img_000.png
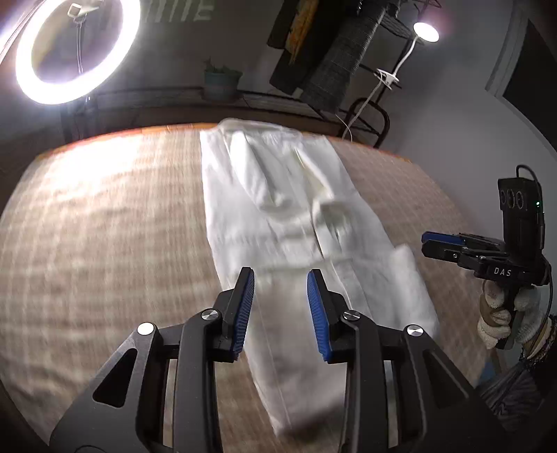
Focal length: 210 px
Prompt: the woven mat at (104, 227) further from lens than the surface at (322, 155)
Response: no

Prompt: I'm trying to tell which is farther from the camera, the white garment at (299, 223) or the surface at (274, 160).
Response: the surface at (274, 160)

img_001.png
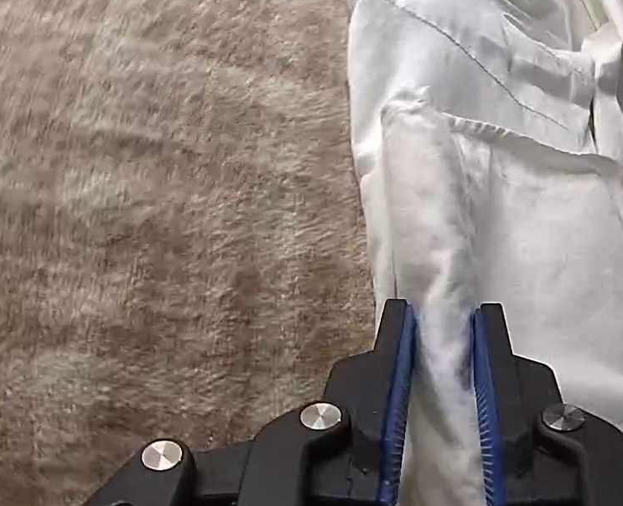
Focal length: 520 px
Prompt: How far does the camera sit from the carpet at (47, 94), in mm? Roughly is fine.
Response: 109 mm

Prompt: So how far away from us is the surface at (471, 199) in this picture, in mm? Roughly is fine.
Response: 149 mm

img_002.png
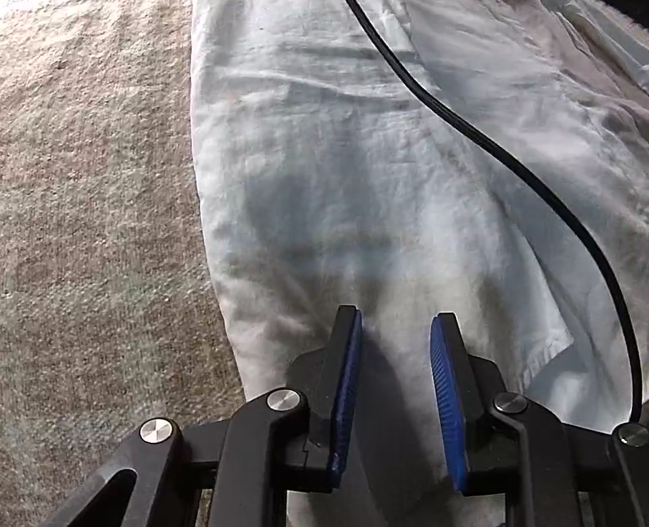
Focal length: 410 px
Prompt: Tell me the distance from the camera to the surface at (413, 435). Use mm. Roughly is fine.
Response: 121 mm

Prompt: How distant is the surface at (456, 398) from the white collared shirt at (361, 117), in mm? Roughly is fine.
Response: 123 mm

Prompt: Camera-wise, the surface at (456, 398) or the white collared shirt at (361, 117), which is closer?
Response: the surface at (456, 398)

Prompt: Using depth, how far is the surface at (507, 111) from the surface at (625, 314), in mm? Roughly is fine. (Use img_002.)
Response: 124 mm

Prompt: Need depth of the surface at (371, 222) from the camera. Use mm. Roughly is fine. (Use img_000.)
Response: 301 mm

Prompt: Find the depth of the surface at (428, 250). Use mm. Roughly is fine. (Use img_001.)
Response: 133 mm

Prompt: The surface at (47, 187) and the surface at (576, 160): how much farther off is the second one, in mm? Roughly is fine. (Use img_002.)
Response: 48 mm

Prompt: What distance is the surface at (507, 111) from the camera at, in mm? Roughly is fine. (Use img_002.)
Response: 196 mm

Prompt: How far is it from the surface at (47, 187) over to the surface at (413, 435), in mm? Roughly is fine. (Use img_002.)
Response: 166 mm

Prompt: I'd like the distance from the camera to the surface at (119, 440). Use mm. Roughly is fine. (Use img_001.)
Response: 100 mm

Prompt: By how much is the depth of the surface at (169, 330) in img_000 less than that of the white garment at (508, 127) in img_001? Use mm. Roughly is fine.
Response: 105 mm

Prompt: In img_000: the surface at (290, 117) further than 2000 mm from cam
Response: no

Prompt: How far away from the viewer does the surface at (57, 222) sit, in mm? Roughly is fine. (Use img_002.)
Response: 136 mm

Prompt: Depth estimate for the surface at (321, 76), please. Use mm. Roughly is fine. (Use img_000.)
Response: 589 mm

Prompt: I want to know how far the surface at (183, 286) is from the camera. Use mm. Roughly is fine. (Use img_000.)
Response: 184 mm

